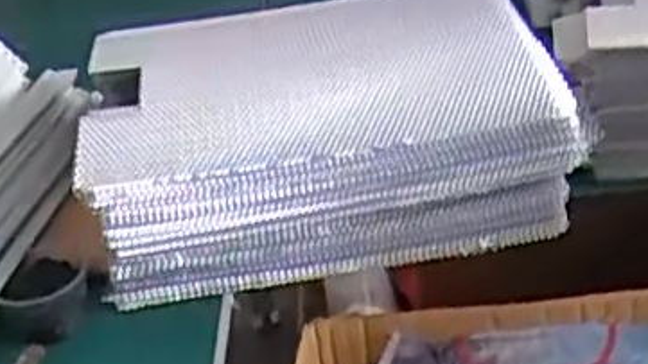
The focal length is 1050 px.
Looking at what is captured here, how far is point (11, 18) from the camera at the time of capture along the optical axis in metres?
1.374

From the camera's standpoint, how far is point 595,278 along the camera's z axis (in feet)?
4.408

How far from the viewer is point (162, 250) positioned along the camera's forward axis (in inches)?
29.50

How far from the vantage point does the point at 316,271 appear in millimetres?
789

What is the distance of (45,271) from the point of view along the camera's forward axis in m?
0.774

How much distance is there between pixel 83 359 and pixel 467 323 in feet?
1.112

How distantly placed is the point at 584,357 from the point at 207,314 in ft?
1.114

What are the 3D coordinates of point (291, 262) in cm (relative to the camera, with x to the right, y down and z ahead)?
(-2.3, 5.9, 77.8)

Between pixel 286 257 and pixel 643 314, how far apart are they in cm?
33.4

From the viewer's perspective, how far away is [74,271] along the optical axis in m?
0.768

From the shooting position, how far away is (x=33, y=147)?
88.6 centimetres

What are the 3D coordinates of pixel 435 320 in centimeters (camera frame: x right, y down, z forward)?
(9.8, 12.1, 92.4)

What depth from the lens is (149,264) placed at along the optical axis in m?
0.759

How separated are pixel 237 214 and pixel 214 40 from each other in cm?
20.0

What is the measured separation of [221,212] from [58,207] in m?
0.176

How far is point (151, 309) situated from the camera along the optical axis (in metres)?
0.786

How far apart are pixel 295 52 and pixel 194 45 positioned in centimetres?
8.5

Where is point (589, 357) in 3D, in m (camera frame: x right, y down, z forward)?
(0.231, 0.153, 0.907)
